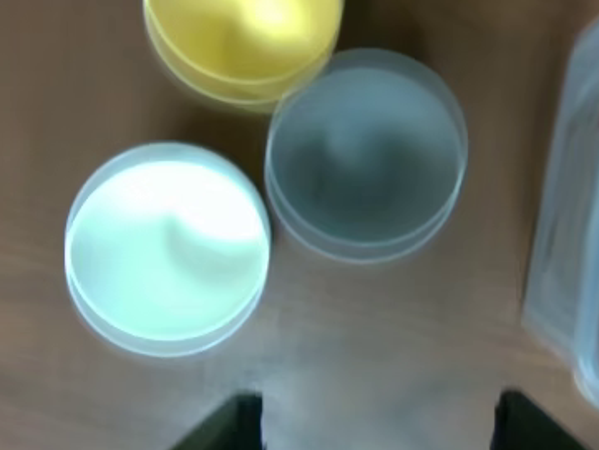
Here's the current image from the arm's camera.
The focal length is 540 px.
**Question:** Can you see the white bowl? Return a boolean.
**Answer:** true

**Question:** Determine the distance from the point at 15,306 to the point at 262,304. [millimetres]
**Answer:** 132 millimetres

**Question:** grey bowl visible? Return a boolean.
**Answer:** true

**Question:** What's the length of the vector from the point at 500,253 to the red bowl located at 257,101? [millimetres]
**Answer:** No red bowl in view, so I can't say.

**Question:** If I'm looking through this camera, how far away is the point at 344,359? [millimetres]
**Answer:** 297 millimetres

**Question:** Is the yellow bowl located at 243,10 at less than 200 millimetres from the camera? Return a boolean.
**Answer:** false

